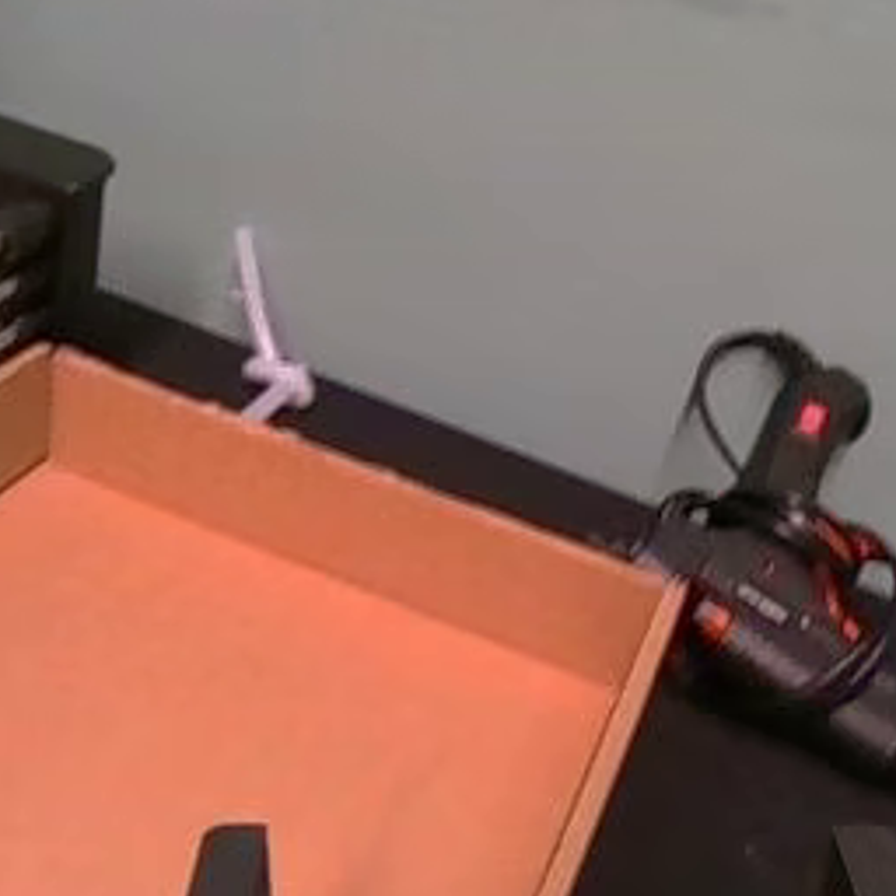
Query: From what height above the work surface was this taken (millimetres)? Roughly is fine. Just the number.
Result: 251
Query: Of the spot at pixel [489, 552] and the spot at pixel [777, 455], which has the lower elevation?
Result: spot at pixel [489, 552]
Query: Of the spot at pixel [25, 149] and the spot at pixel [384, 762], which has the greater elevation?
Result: spot at pixel [25, 149]
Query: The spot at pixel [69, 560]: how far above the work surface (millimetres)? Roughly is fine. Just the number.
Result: 0
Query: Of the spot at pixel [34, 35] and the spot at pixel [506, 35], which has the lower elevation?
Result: spot at pixel [34, 35]
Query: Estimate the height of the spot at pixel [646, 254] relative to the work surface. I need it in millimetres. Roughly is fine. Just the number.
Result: 81
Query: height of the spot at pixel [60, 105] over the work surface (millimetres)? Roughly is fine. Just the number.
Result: 62
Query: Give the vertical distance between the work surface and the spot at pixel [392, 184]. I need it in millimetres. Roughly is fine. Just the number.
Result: 76
